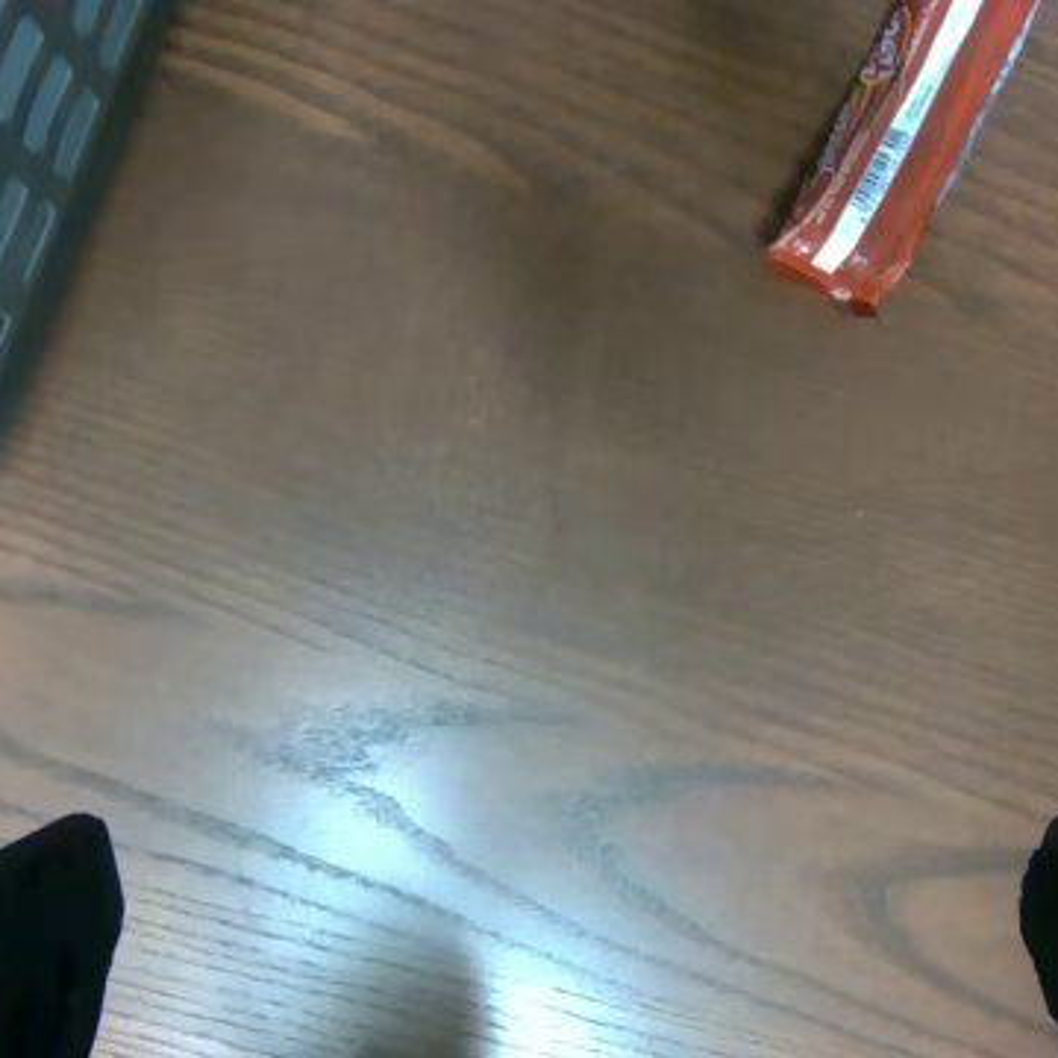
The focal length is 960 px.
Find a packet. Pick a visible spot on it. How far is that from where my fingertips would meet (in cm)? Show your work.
Where the fingertips would meet: pixel (557, 869), depth ≈ 9.5 cm
Packet: pixel (950, 42), depth ≈ 32.2 cm
Forward = object depth - fingertip depth = 32.2 - 9.5 = 22.7 cm
Right of the fingertips ≈ 13.2 cm
Down from the fingertips ≈ -20.0 cm
Total distance = √(forward² + right² + down²) = √(22.7² + 13.2² + (-20.0)²) = 33.0 cm
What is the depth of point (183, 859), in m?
0.35
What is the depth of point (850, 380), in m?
0.36
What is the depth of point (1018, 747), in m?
0.36
